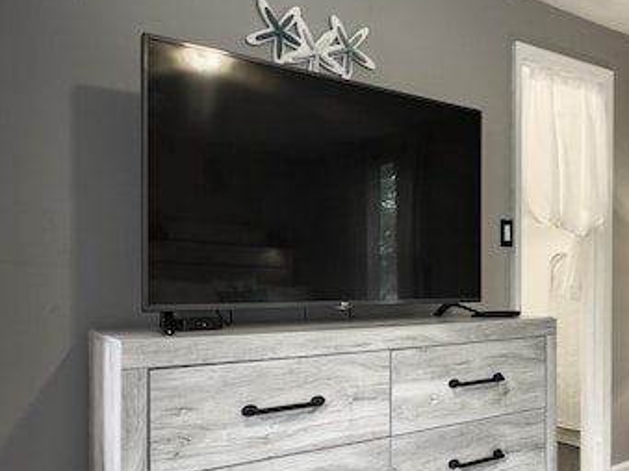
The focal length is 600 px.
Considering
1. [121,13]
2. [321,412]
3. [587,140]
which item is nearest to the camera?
[321,412]

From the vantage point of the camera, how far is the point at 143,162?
162cm

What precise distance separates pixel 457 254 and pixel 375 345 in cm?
72

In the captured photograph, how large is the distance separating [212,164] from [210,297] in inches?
14.9

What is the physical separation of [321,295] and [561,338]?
285 centimetres

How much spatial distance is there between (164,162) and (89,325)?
1.85ft

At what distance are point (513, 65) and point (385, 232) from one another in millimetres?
1297

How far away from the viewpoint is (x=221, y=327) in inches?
65.3

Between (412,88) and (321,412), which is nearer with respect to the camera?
(321,412)

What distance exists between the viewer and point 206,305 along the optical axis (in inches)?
66.1

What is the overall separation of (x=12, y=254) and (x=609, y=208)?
2.84 m

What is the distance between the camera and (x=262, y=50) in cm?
220

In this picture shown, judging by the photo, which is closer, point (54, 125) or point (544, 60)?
point (54, 125)

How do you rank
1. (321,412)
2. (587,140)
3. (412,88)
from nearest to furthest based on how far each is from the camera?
1. (321,412)
2. (412,88)
3. (587,140)

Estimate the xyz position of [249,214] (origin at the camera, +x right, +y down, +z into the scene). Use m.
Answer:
(-0.19, -0.06, 1.79)

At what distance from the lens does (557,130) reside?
9.83 ft

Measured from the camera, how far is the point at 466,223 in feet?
7.58

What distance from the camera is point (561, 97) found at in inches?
120

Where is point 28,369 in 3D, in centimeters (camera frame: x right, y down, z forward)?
(-82, 39, 172)

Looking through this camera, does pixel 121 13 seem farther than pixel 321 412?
Yes

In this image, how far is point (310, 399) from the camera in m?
1.58

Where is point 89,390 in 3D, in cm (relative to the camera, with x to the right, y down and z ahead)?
(-67, 47, 177)

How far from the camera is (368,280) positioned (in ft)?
6.63
